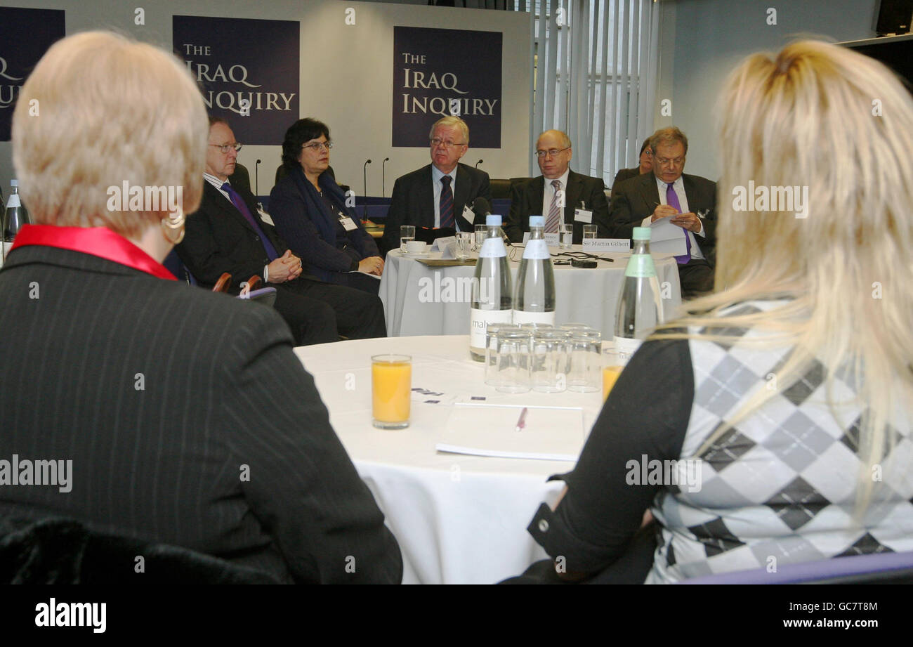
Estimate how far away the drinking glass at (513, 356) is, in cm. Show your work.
Opposite edges: (515, 327), (512, 393)
Actual size ≈ 14.0 cm
Size in pixels = √((515 - 512)² + (393 - 327)²) = 66 px
Focal length ≈ 810 px
Distance = focal length · actual size / size in pixels = 810 · 14.0 / 66 = 171.8 cm
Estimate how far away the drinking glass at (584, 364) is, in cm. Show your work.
Opposite edges: (586, 327), (582, 392)
Actual size ≈ 13.7 cm
Size in pixels = √((586 - 582)² + (392 - 327)²) = 65 px
Distance = focal length · actual size / size in pixels = 810 · 13.7 / 65 = 170.7 cm
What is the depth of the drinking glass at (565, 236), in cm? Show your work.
Opposite edges: (565, 223), (565, 248)
Actual size ≈ 14.8 cm
Size in pixels = 248 - 223 = 25 px
Distance = focal length · actual size / size in pixels = 810 · 14.8 / 25 = 479.5 cm
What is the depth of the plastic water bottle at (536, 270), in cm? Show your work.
Opposite edges: (538, 216), (533, 325)
Actual size ≈ 26.7 cm
Size in pixels = √((538 - 533)² + (325 - 216)²) = 109 px
Distance = focal length · actual size / size in pixels = 810 · 26.7 / 109 = 198.4 cm
